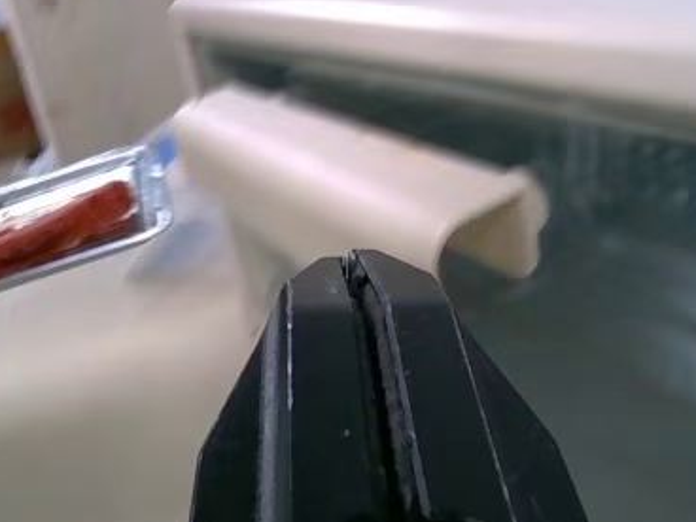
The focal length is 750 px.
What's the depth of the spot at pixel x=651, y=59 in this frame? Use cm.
approximately 13.2 centimetres

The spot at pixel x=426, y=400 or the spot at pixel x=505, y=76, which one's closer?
the spot at pixel x=426, y=400

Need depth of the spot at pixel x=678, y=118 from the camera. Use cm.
approximately 13.1 centimetres

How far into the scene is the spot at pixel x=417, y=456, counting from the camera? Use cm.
approximately 6.3 centimetres

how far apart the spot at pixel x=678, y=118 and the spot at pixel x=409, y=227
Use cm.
approximately 5.0 centimetres

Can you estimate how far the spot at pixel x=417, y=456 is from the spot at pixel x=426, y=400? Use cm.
approximately 0.6 centimetres

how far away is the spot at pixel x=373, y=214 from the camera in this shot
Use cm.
approximately 14.0 centimetres

